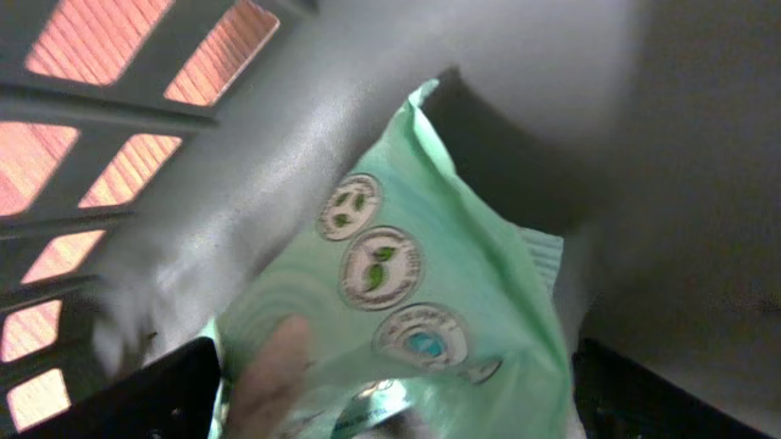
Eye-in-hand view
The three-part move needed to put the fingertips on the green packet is 1 millimetre to the left, 25 millimetres up and 4 millimetres back.
